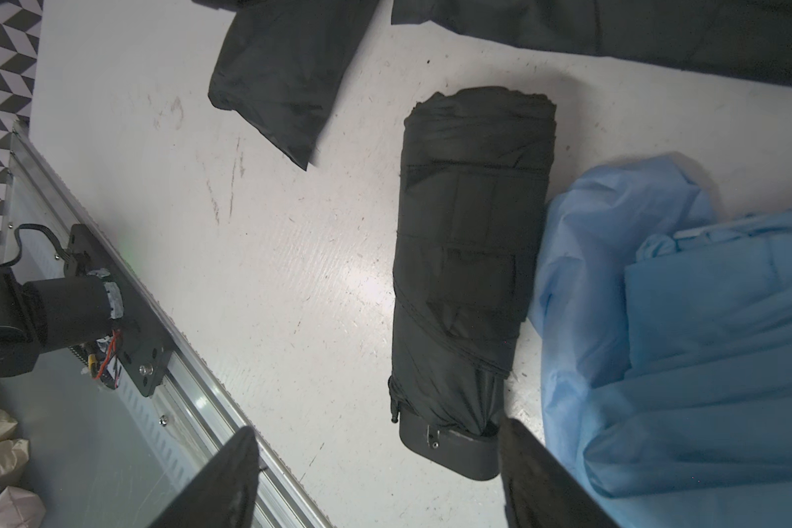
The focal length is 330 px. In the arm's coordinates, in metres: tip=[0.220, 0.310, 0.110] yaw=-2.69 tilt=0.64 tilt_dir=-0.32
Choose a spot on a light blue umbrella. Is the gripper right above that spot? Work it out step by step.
Light blue umbrella: pixel (681, 326)
Where the gripper would land: (423, 360)
Offset right in the picture ≈ 0.086 m
Offset up in the picture ≈ 0.027 m
Picture right, in the arm's axes = (cos(yaw), sin(yaw)) = (cos(-2.69), sin(-2.69)) = (-0.900, -0.436)
Picture up, in the arm's axes = (-sin(yaw), cos(yaw)) = (0.436, -0.900)
Move = offset right * picture right + offset up * picture up = 0.086 * (-0.900, -0.436) + 0.027 * (0.436, -0.900) = (-0.066, -0.062) m
New position = tip + move = (0.220, 0.310) + (-0.066, -0.062) = (0.154, 0.248) m
Length of the move = sqrt((-0.066)^2 + (-0.062)^2) = 0.091 m
Lined up (within 0.02 m)? 0.091 >= 0.02, so no
